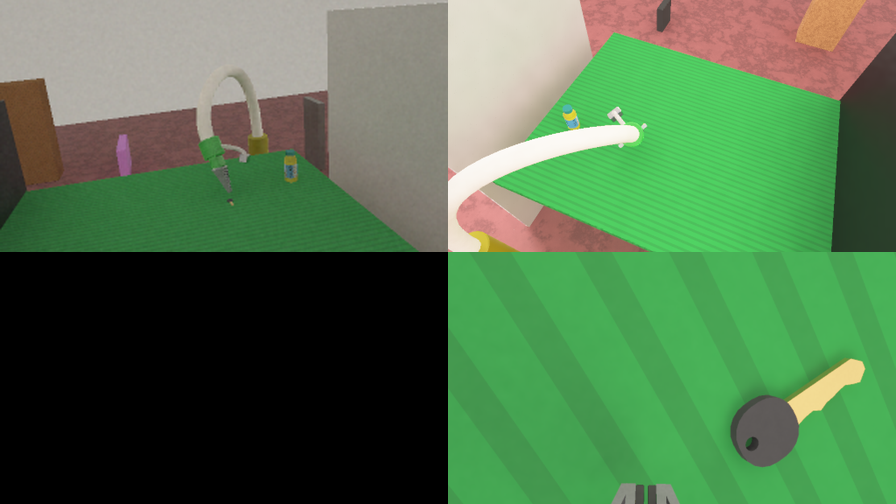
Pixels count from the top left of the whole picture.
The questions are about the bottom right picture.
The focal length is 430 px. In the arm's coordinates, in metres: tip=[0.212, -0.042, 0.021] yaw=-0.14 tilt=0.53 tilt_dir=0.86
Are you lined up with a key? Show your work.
Key: pixel (785, 415)
Where the gripper would land: (633, 480)
Offset right in the image ≈ 0.042 m
Offset up in the image ≈ 0.016 m
Image right, in the arm's axes = (cos(yaw), sin(yaw)) = (cos(-0.14), sin(-0.14)) = (0.990, -0.140)
Image up, in the arm's axes = (-sin(yaw), cos(yaw)) = (0.140, 0.990)
Move = offset right × image right + offset up × image up = 0.042 × (0.990, -0.140) + 0.016 × (0.140, 0.990) = (0.044, 0.010) m
New position = tip + move = (0.212, -0.042) + (0.044, 0.010) = (0.256, -0.032) m
Length of the move = √(0.044² + 0.010²) = 0.045 m
Lined up (within 0.02 m)? 0.045 ≥ 0.02, so no
